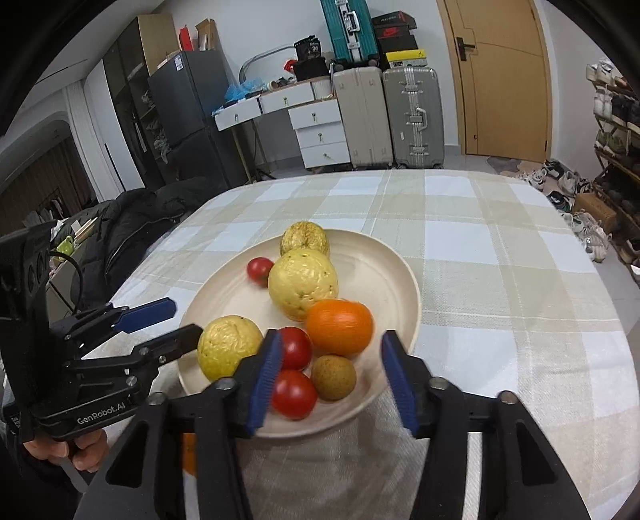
From this vantage point, how far off is the cream plate at 383,263 (centimetres)?
about 21.9 cm

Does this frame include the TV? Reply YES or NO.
NO

Point to a small brown longan-looking fruit, then give the depth in centimetres.
334,377, 13.9 cm

From where this photo was taken, how far away is the surface at 503,160 (centimetres)?
about 166.1 cm

Locate a lone cherry tomato with one point.
260,271

